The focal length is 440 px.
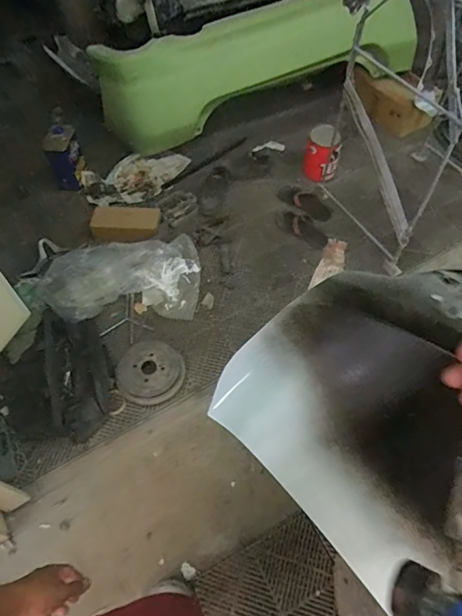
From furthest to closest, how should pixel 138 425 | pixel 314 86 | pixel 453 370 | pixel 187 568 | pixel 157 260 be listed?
pixel 314 86
pixel 157 260
pixel 138 425
pixel 187 568
pixel 453 370

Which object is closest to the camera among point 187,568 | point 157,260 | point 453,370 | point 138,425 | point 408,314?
point 453,370

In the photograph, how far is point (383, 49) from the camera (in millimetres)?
2050

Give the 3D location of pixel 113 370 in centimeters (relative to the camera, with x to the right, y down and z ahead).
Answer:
(-42.3, 22.6, 160.3)

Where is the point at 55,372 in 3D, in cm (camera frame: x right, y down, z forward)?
(-62.2, 22.8, 158.2)

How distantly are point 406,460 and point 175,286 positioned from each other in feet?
4.377

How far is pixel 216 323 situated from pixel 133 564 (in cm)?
85.8

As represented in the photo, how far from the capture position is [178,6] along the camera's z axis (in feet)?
7.222

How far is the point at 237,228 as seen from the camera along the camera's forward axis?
1.962m

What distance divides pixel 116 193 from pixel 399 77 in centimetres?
150.3

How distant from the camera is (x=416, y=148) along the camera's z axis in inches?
89.39

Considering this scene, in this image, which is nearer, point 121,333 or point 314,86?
point 121,333

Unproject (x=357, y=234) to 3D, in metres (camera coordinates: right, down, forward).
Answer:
(0.549, -0.317, 1.919)

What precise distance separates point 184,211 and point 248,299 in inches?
20.81

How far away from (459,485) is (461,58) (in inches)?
82.98

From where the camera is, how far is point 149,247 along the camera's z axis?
1867 millimetres

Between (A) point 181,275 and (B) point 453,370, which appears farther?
(A) point 181,275

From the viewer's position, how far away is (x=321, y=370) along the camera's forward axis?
0.666 metres

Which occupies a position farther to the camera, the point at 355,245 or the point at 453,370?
the point at 355,245

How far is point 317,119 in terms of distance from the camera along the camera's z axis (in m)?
2.269

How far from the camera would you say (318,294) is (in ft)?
2.221

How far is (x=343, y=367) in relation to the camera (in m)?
0.649

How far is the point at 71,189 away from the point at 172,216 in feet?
1.676
